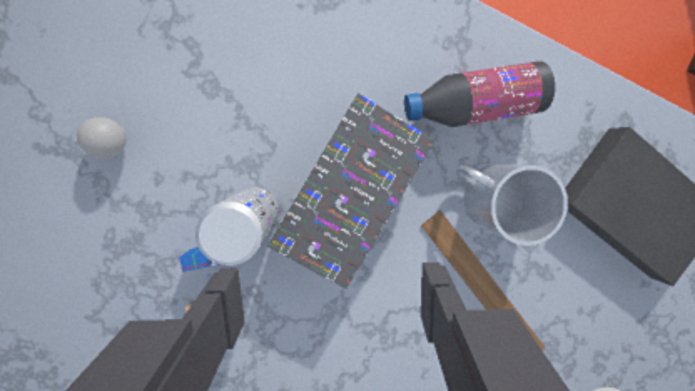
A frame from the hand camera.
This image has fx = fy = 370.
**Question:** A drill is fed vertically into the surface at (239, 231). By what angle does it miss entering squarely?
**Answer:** 0 degrees

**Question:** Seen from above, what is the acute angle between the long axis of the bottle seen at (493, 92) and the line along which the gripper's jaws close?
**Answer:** 8 degrees

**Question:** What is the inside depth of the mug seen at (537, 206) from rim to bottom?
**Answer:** 7.4 cm

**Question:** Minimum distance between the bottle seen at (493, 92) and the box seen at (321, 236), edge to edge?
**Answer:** 1.0 cm

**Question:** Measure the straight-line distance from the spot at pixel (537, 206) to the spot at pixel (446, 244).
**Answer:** 11.6 cm

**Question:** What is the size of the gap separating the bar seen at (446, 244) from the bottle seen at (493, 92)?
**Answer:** 10.2 cm

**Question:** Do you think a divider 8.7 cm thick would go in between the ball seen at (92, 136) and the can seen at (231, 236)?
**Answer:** yes

